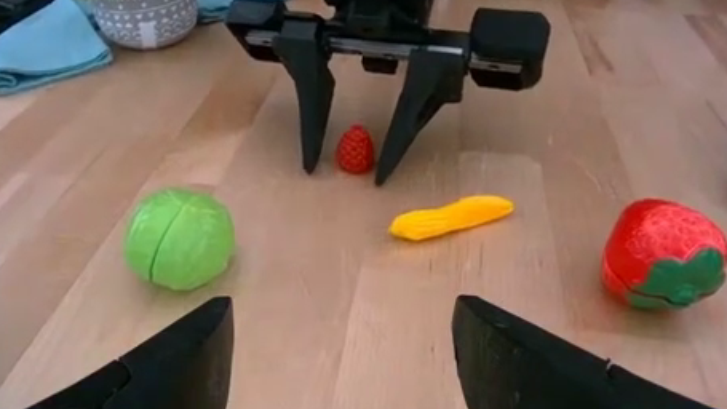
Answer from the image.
Approaching the red strawberry located at 667,246 to sweep it apart from the green cabbage-like ball: come at it from the right or left, in camera terms?

Left

Would the green cabbage-like ball get closer to the centre if the camera's view shifted left?

Yes

